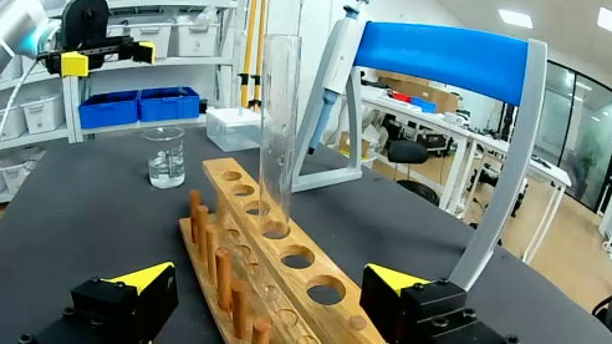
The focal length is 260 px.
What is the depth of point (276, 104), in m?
0.15
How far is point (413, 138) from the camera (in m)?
2.84
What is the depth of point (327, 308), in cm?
11.9
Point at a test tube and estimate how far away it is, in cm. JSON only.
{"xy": [281, 49], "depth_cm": 13.0}
